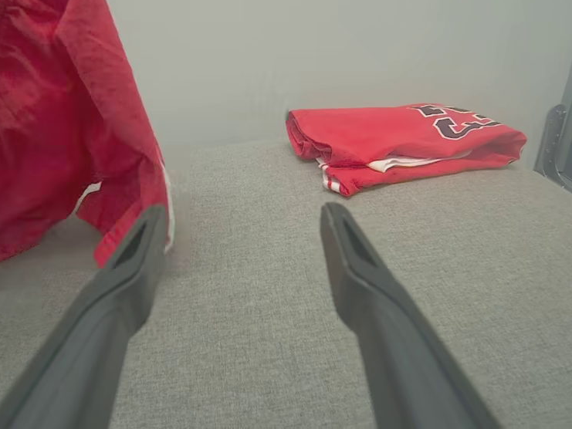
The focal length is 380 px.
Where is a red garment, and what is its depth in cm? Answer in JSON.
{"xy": [374, 146], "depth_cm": 38.2}
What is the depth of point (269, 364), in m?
0.213
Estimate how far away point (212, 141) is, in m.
0.802
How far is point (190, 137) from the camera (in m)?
0.800
